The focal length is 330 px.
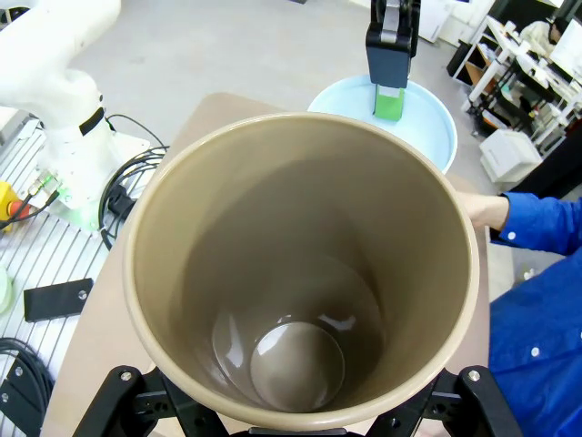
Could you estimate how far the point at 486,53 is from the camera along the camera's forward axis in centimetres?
214.6

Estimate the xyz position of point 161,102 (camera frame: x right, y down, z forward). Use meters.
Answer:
(-0.761, -0.706, 1.691)

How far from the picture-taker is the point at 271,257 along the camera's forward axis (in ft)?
0.483

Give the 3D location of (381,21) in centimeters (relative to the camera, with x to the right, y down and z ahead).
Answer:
(5.4, -12.8, 17.4)

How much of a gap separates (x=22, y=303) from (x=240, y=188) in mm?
602

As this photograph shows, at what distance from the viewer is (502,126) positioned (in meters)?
2.238

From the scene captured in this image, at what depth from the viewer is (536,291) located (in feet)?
1.475

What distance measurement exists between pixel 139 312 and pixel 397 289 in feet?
0.317

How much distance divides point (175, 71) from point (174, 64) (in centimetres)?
9.2

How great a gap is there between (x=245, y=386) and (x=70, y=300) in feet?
1.591

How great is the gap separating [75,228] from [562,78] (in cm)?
328.3

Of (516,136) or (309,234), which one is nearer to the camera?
(309,234)

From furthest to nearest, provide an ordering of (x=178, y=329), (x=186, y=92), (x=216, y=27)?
1. (x=216, y=27)
2. (x=186, y=92)
3. (x=178, y=329)

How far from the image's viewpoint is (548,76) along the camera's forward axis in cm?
179.6

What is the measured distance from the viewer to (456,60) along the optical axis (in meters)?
2.536

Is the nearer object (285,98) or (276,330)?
(276,330)

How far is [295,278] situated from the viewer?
0.159 m

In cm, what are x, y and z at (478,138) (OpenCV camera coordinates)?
(144.1, -68.1, 223.9)

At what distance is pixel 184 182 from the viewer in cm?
9.9

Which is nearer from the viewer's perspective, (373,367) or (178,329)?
(178,329)

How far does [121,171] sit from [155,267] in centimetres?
54.6

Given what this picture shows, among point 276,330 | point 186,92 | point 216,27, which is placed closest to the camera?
point 276,330

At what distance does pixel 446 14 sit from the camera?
2610 millimetres
